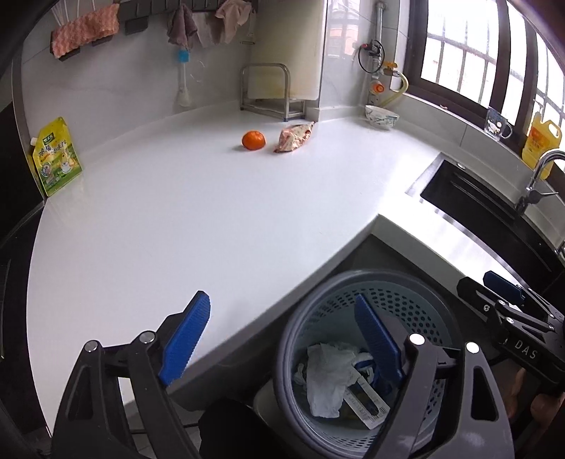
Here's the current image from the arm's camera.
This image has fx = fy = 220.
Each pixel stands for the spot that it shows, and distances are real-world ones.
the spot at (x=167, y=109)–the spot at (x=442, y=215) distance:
69.2 centimetres
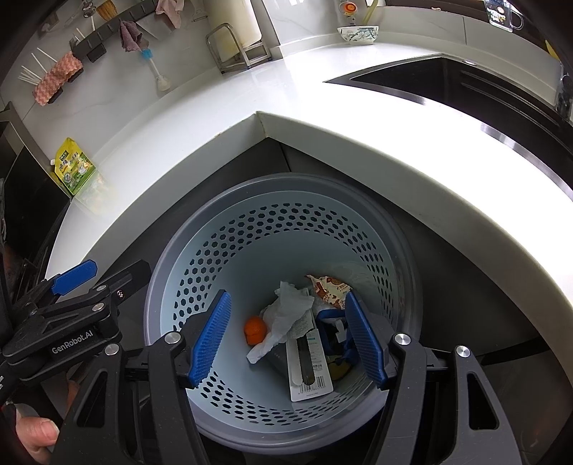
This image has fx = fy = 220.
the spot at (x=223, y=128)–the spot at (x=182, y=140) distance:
6.8 centimetres
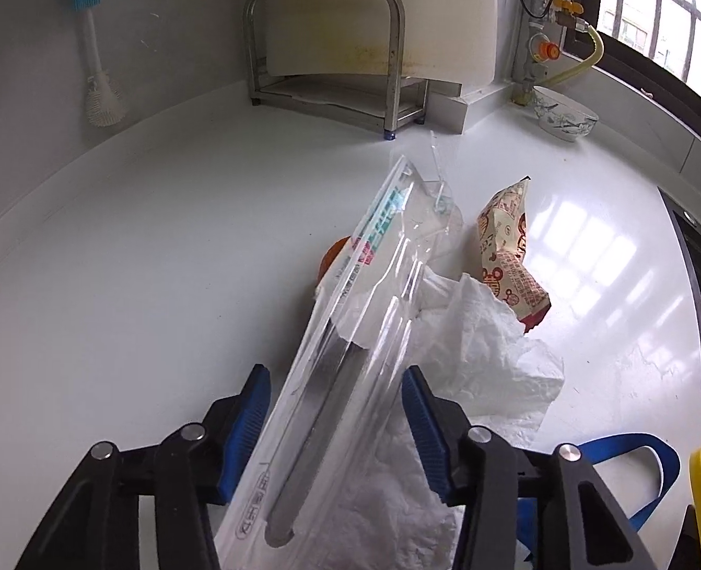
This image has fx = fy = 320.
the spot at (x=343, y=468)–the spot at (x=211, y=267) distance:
13.5 centimetres
